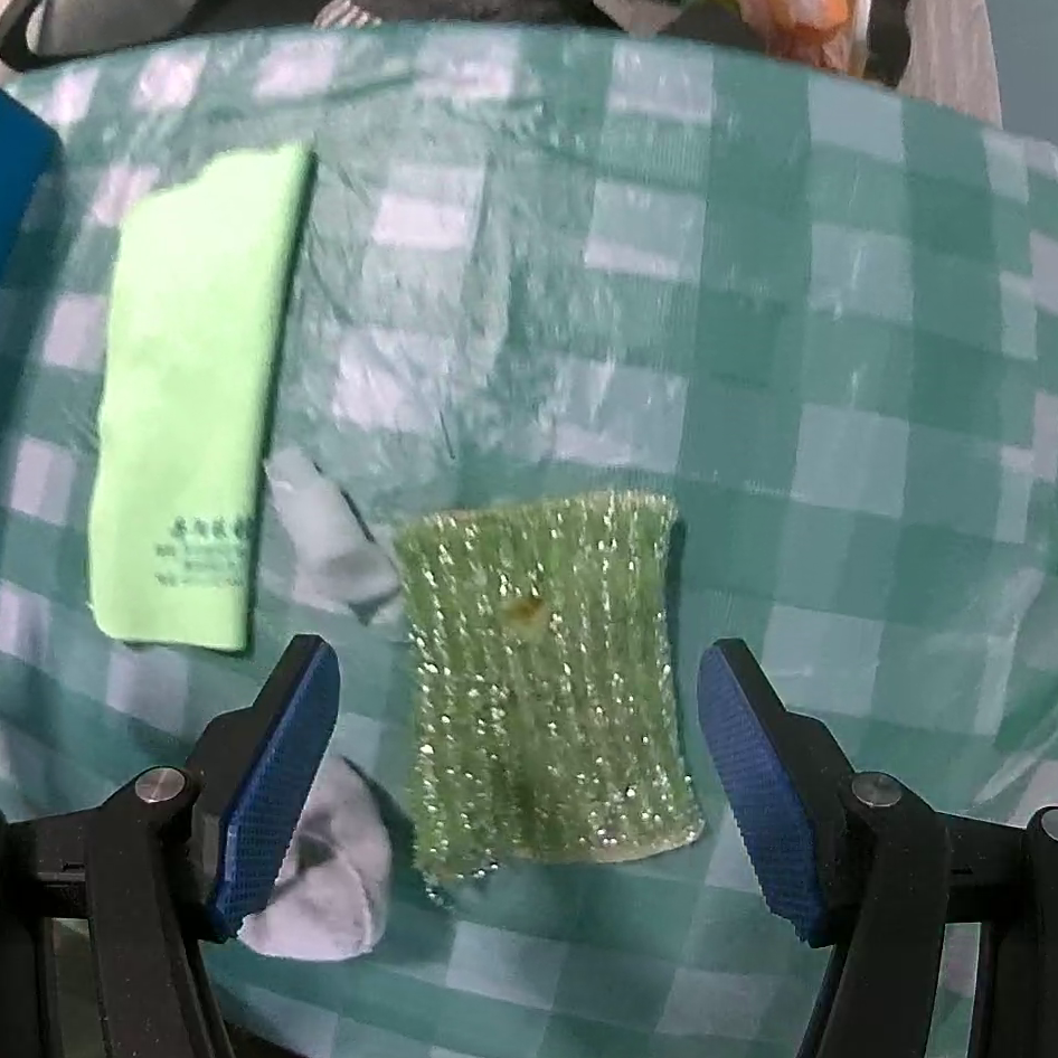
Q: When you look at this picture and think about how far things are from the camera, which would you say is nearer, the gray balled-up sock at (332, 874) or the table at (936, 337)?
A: The gray balled-up sock
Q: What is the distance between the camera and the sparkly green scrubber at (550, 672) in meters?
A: 0.177 metres
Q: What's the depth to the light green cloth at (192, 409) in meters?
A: 0.213 metres
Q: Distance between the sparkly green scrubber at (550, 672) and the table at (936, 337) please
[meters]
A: 0.155 metres
